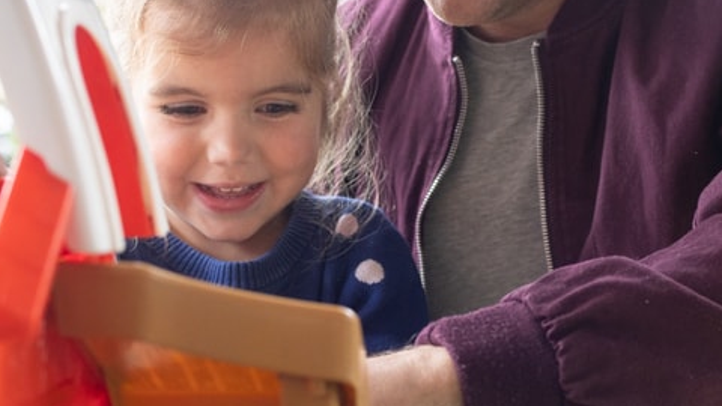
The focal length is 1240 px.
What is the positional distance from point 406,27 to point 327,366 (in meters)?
1.08

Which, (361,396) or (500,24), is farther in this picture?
(500,24)

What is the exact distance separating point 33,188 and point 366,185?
3.23ft

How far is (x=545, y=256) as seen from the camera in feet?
4.83

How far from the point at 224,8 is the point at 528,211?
505 millimetres

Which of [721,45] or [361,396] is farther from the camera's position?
[721,45]

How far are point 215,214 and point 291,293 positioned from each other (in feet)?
0.37

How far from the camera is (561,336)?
0.81 meters

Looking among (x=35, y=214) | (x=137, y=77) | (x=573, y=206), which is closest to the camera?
(x=35, y=214)

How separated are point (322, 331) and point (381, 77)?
106cm

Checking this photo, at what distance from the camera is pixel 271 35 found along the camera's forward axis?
1.16m

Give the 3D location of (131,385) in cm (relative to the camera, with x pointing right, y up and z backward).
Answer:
(-12, -10, -68)

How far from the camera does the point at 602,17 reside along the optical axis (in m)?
1.37

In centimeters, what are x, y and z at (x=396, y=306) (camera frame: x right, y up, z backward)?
(4, -10, -126)

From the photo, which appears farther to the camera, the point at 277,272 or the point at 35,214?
the point at 277,272

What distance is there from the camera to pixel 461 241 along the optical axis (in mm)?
1516

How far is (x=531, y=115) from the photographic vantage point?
1.49m

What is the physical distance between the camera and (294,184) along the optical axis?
1216 mm

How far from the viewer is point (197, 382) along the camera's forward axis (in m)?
0.66

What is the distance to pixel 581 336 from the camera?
814mm

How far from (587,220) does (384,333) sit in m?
0.30

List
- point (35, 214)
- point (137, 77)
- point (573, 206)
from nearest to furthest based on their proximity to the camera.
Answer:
1. point (35, 214)
2. point (137, 77)
3. point (573, 206)

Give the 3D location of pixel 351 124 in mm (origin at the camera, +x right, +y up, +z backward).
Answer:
(-12, 96, -1496)
